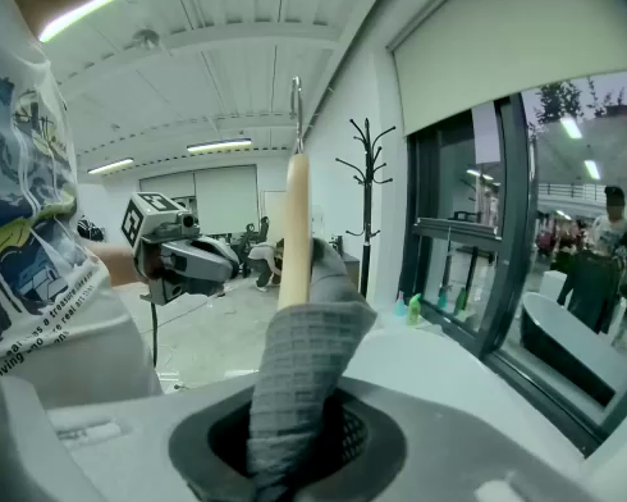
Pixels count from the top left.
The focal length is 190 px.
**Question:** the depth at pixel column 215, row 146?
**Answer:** Looking through the camera, pixel column 215, row 146 is about 3059 mm away.

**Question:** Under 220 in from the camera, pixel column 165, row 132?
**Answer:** yes

